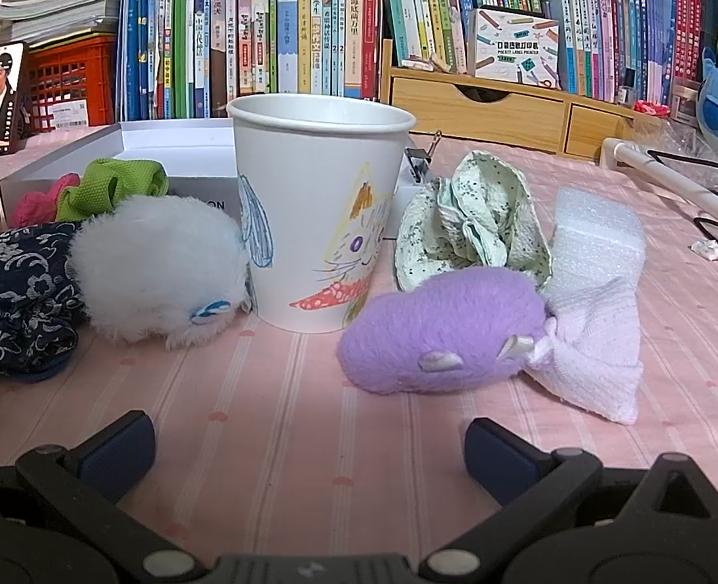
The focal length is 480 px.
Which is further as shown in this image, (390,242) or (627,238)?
(390,242)

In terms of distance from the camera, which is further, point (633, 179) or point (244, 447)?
point (633, 179)

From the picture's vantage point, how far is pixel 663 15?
1.781 ft

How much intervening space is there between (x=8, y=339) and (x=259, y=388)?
0.102 metres

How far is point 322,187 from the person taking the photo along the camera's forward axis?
17.1 centimetres

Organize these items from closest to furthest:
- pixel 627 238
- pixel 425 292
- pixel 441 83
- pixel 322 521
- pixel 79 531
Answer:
1. pixel 79 531
2. pixel 322 521
3. pixel 425 292
4. pixel 627 238
5. pixel 441 83

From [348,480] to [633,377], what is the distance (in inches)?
4.15

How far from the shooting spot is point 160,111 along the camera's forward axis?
0.613 metres

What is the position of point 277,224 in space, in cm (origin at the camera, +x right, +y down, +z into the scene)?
(-3.0, -2.6, 18.2)

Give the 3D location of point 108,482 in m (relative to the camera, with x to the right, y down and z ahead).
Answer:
(-0.057, 0.044, 0.096)

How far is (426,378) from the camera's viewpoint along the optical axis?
0.159m

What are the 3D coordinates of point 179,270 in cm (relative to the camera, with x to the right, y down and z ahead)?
(-6.7, -0.8, 17.4)

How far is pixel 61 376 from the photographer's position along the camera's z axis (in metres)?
0.164

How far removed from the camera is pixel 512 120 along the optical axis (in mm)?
598

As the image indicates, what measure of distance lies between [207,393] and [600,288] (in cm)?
15.9

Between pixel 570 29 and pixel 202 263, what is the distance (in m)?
0.628

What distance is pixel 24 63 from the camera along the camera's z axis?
499 mm

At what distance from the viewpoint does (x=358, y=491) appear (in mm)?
136

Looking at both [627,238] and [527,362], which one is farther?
[627,238]

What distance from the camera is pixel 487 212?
22.7 centimetres

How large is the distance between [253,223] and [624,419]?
0.539 feet

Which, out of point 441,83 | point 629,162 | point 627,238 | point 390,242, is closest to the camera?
point 627,238

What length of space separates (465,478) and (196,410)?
9.3 cm
